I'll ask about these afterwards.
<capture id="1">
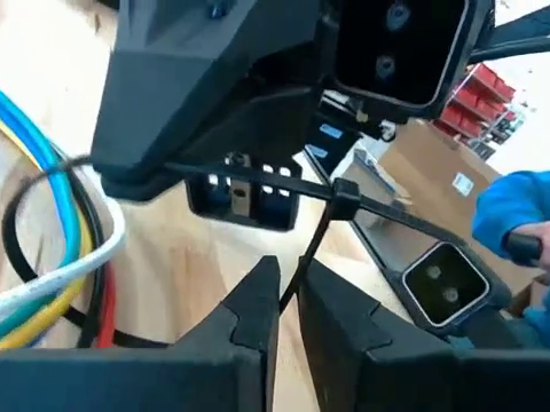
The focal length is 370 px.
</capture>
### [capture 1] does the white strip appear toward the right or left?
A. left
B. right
A

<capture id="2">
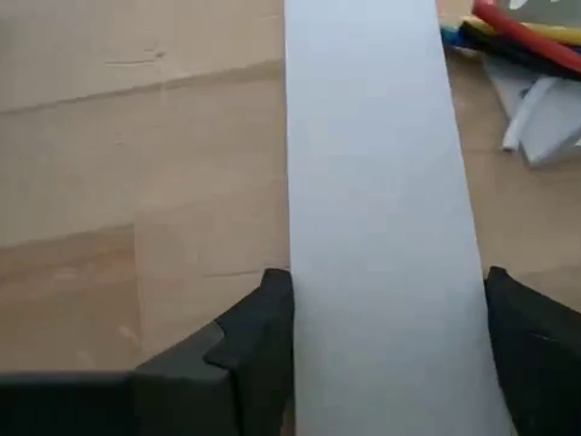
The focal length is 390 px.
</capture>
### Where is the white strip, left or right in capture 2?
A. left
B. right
B

